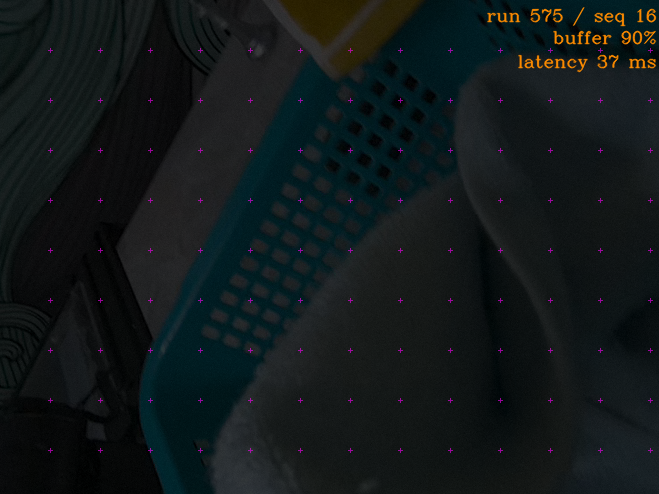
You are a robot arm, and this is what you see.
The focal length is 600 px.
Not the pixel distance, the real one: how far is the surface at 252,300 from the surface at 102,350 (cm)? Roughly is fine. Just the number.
31
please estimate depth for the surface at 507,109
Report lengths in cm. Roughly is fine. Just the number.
19
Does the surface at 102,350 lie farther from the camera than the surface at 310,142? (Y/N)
Y.
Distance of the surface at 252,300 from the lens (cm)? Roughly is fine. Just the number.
32
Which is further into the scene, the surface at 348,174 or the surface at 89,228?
surface at 89,228
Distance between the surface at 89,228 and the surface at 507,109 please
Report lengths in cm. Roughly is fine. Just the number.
56
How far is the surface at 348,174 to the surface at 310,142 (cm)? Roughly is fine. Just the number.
3
